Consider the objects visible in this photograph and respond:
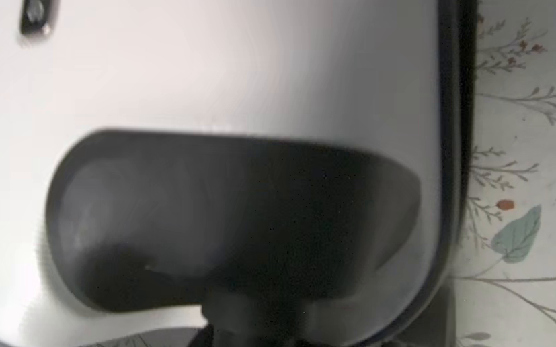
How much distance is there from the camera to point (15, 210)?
0.115 meters

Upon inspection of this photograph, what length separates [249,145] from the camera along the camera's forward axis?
0.277ft

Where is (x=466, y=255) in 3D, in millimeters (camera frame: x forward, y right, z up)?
(279, 105, -42)

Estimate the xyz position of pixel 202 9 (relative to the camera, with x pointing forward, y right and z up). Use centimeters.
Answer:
(8.8, -1.6, 3.1)

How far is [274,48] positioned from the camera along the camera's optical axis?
0.084 m

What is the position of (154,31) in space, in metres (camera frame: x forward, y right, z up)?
(0.094, -0.027, 0.029)

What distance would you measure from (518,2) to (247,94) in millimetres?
249

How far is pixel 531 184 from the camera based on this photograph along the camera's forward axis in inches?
10.56

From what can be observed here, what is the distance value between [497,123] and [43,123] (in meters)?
0.247

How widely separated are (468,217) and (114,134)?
23.4cm

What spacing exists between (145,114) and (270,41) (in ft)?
0.102

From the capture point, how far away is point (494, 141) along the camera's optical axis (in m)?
0.276

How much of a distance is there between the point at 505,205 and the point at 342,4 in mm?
222

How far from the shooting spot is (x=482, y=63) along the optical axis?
0.279 meters

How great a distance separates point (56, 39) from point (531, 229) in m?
0.256

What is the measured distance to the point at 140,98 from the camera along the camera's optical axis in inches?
3.74

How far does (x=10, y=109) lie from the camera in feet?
0.389

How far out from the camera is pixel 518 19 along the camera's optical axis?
0.272m
